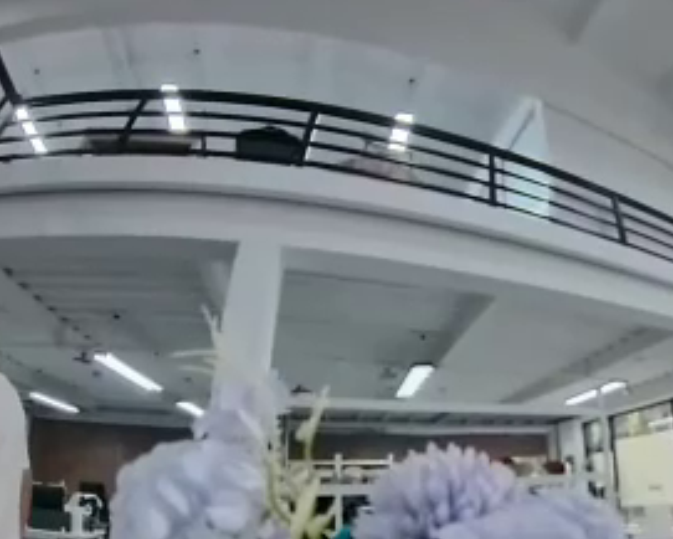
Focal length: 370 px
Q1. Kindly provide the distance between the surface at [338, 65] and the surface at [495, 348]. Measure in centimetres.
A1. Close to 412.1 centimetres.

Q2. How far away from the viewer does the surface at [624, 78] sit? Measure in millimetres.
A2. Roughly 3989 millimetres from the viewpoint.

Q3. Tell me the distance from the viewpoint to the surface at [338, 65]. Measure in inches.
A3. Its depth is about 203.3 inches.

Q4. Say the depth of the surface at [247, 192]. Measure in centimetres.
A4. Depth: 225.0 centimetres.

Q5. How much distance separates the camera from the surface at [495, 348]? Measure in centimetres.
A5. Roughly 377.6 centimetres from the viewpoint.

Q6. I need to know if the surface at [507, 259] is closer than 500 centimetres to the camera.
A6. yes

